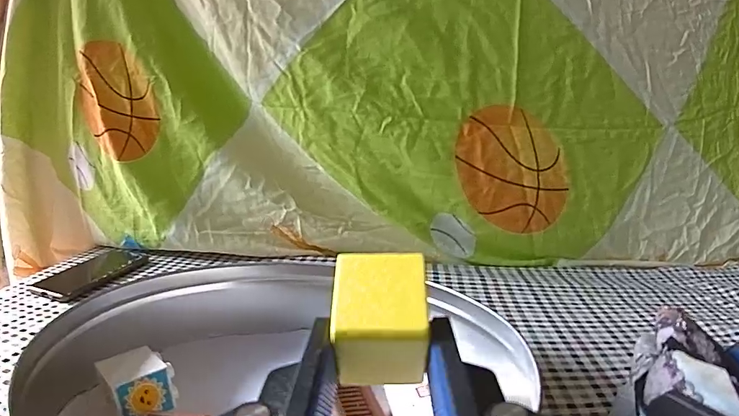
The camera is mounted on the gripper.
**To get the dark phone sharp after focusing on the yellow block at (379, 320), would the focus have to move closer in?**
no

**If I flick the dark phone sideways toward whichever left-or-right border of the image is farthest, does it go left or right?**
right

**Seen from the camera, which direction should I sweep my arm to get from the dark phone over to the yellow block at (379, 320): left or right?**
right

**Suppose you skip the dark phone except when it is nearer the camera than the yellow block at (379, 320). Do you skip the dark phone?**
yes

